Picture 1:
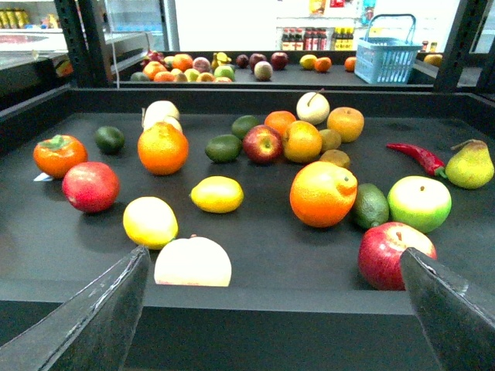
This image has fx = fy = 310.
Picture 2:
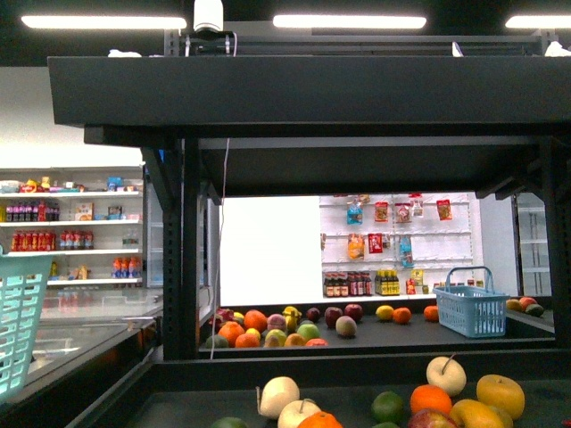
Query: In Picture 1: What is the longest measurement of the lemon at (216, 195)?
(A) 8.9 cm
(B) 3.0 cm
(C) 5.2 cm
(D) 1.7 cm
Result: A
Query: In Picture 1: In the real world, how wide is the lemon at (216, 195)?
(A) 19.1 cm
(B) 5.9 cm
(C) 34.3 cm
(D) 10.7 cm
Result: B
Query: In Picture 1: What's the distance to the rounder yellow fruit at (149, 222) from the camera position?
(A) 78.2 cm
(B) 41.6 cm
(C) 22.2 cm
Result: B
